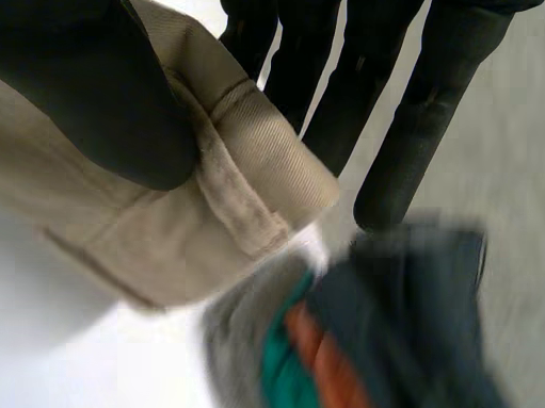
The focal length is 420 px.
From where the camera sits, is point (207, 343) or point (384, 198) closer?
point (384, 198)

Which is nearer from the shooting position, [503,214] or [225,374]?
[225,374]

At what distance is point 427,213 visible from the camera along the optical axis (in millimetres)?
666

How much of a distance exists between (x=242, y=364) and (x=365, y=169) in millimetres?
435

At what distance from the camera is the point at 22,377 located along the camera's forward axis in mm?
189

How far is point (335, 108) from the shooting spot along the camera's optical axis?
0.455 ft

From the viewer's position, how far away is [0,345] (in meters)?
0.185

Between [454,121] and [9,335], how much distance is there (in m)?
0.601

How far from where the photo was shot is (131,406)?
241 mm

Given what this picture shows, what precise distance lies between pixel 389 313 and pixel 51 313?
0.201 metres

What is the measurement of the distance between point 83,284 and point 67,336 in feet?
0.100

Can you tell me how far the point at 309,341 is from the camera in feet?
0.970

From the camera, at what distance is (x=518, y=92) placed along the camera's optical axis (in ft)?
1.911

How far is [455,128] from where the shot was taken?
0.617 metres

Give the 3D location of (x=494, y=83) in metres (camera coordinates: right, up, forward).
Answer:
(0.299, 0.163, 0.588)

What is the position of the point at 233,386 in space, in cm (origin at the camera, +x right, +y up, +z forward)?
(-3.1, -14.3, 32.2)

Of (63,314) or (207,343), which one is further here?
(207,343)

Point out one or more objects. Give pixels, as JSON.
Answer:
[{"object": "beige hem", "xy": [244, 181]}]
